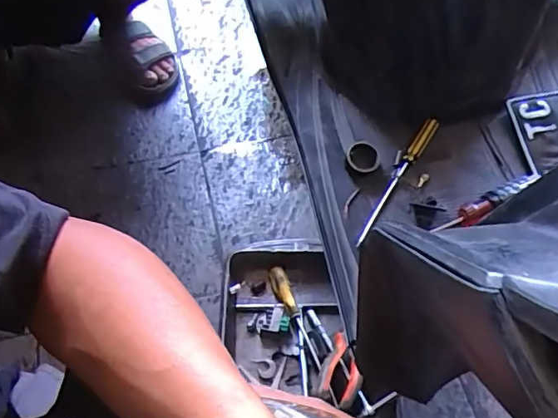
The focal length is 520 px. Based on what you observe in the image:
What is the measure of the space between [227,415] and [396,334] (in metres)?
0.305

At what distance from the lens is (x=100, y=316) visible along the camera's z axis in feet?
0.929

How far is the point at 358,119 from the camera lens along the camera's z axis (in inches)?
24.65

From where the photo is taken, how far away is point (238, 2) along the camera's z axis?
48.27 inches

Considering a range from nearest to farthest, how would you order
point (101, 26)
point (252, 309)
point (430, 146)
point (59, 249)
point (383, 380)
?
point (59, 249) < point (383, 380) < point (430, 146) < point (252, 309) < point (101, 26)

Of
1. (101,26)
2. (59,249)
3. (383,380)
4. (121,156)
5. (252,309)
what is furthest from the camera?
(101,26)

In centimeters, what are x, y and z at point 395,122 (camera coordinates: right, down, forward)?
(14.4, -10.7, 64.3)

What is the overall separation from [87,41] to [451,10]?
34.74 inches

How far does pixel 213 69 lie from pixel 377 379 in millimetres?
774

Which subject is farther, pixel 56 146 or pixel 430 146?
pixel 56 146

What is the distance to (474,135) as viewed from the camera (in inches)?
24.68

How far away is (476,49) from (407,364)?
0.343m

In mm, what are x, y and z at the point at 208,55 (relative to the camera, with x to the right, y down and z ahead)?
(-158, -343, 1148)

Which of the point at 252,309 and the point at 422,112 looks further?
the point at 252,309

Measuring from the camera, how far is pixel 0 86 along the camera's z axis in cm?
101.2

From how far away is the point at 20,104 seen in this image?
103.2 cm

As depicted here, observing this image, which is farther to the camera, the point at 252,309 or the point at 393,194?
the point at 252,309

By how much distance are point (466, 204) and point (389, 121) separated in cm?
14.0

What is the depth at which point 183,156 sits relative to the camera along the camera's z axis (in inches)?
38.05

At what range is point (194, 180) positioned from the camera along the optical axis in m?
0.941

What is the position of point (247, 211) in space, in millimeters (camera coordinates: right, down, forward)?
(-56, 4, 904)

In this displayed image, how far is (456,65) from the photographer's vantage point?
55.9 centimetres
